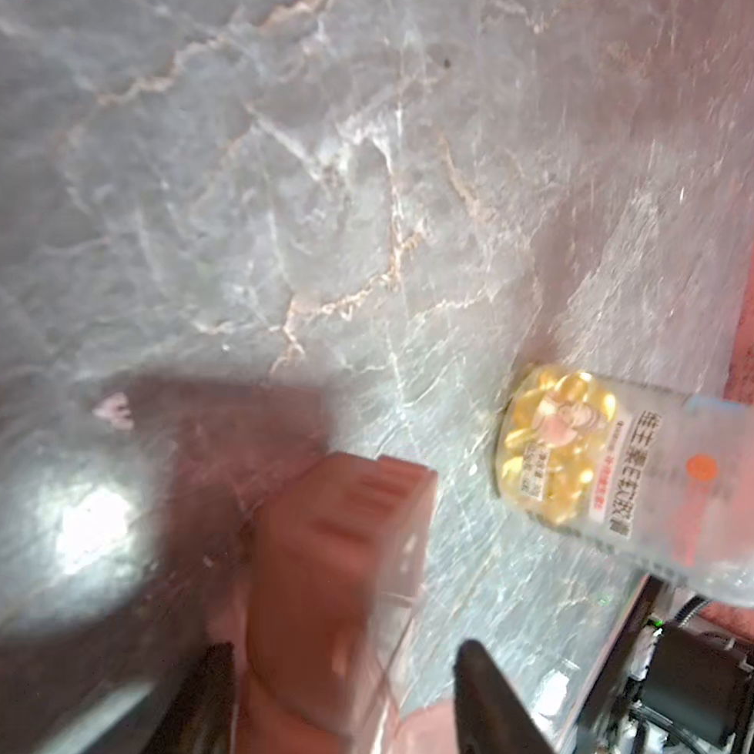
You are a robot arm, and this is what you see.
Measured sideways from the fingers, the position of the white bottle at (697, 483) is 90mm to the right.
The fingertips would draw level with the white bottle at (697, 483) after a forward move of 43mm.
